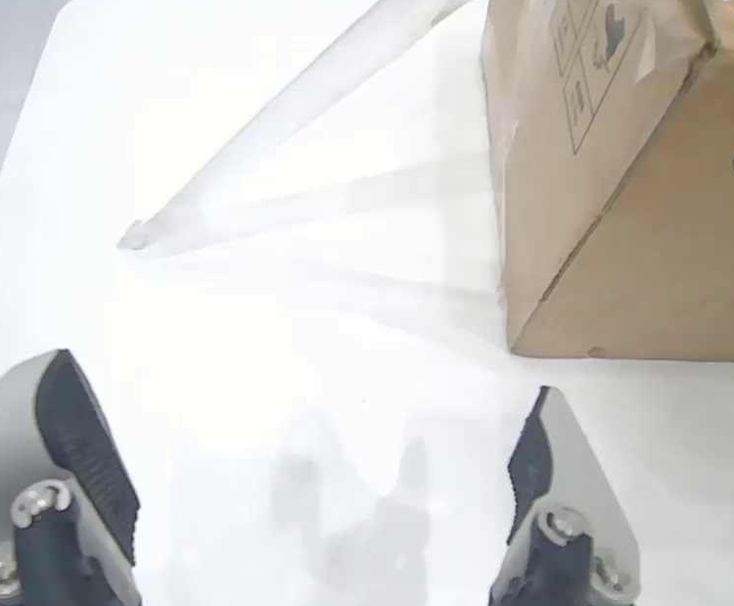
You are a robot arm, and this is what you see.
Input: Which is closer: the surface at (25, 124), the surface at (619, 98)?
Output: the surface at (619, 98)
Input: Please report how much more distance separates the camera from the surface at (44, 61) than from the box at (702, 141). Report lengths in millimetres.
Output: 259 mm
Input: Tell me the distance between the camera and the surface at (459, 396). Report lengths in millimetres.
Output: 247 mm
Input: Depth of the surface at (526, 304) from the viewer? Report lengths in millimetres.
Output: 228 mm
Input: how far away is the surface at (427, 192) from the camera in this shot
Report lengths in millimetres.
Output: 311 mm
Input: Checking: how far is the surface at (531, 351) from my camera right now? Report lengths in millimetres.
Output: 249 mm
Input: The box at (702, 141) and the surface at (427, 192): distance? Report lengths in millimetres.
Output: 187 mm
